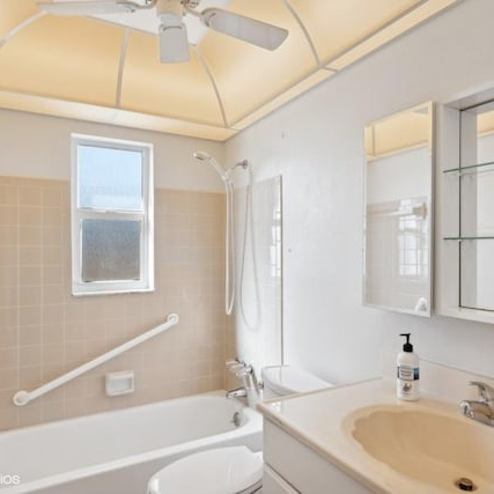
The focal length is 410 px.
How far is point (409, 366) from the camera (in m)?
1.342
